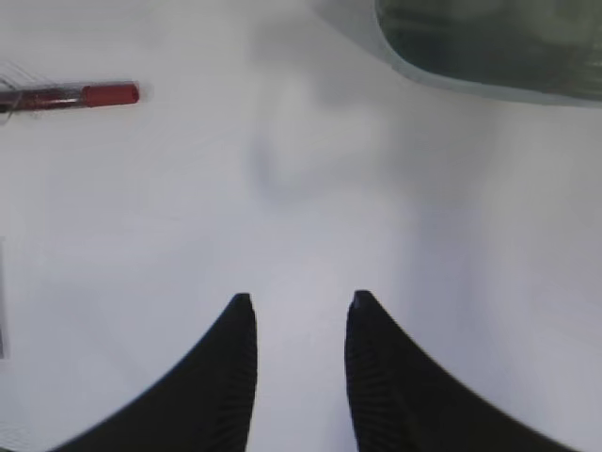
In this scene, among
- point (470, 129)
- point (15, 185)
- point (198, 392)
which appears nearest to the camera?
point (198, 392)

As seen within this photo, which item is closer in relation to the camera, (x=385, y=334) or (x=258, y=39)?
(x=385, y=334)

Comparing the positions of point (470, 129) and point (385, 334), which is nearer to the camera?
point (385, 334)

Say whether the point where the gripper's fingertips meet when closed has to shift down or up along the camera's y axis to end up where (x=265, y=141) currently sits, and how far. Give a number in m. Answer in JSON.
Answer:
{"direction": "up", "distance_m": 0.070}

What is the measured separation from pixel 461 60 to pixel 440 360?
196 millimetres

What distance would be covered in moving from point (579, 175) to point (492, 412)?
10.61 inches

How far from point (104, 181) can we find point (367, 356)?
275 mm

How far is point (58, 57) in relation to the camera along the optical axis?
0.311 m

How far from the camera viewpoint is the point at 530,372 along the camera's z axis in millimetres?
310

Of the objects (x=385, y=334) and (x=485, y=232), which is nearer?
(x=385, y=334)

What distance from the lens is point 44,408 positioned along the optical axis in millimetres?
345

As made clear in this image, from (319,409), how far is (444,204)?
0.166m

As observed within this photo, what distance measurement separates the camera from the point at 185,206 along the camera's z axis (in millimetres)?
316

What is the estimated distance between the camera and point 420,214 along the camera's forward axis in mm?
303

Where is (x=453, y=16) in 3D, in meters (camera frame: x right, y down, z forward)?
(0.092, -0.117, 0.284)

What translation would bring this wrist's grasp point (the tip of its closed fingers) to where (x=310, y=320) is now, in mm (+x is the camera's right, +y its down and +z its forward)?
(7, 52, 197)

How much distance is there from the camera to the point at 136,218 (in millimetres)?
320

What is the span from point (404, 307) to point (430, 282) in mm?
24

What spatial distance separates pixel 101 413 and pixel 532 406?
0.997 feet

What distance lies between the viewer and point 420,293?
30.9 centimetres

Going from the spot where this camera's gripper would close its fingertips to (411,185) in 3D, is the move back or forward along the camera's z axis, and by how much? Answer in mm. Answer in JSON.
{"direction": "forward", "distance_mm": 180}

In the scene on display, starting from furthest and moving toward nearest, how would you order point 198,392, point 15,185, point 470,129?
1. point 15,185
2. point 470,129
3. point 198,392

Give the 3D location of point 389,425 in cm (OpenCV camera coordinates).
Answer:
(1.4, 3.5, 7.4)

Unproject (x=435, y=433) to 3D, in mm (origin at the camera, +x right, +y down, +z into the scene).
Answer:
(18, 30, 62)

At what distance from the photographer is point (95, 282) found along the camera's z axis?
12.93 inches

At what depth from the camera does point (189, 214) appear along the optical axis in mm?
316

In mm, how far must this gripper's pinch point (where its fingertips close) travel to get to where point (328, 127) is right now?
197
